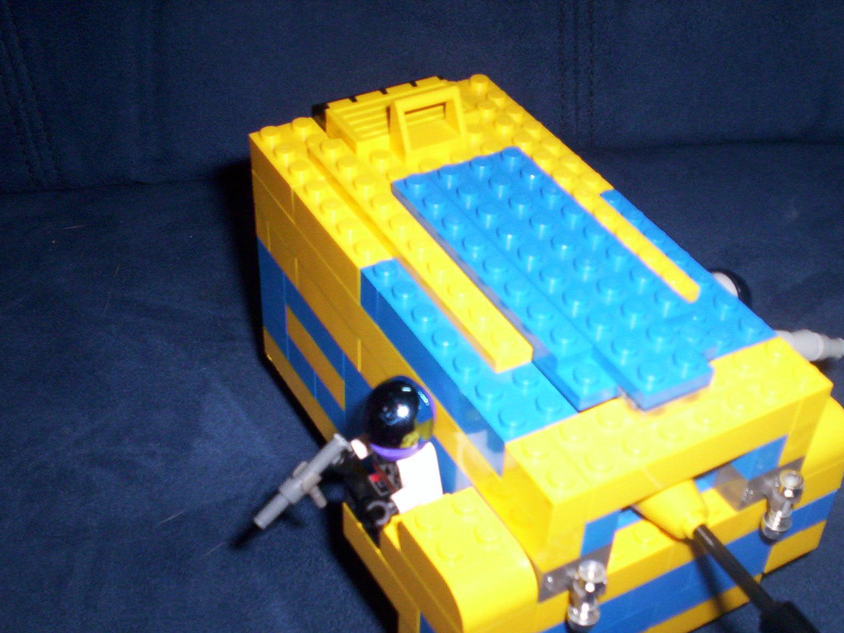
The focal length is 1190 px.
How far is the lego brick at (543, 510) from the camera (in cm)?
21.4
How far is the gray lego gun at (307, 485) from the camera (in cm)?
24.0
